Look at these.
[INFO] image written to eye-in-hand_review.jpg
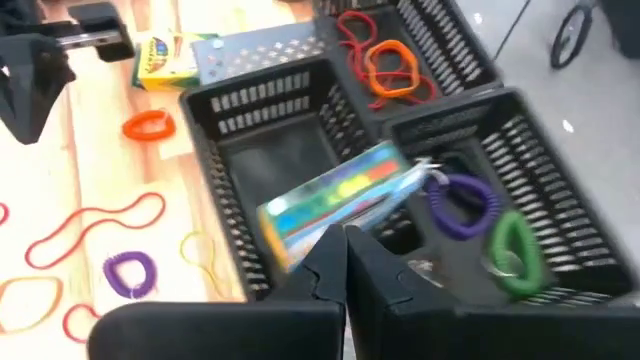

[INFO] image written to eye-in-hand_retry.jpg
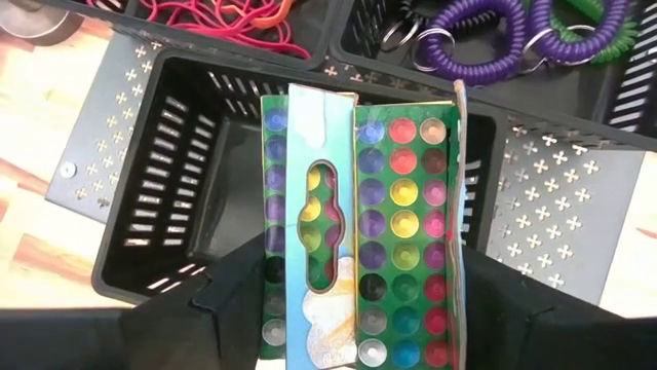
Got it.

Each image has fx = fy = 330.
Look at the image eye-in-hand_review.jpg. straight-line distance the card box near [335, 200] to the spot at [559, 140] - 67.8 inches
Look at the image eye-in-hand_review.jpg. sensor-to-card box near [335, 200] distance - 5.8 inches
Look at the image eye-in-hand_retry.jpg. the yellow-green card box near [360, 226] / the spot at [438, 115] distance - 1.3 inches
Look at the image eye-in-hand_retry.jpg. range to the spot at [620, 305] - 11.4 inches
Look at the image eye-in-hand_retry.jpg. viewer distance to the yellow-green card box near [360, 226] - 3.2 inches
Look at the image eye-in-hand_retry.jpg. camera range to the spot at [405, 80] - 5.4 inches
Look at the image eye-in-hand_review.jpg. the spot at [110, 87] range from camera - 16.6 inches
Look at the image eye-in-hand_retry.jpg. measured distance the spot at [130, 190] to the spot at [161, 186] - 0.7 inches
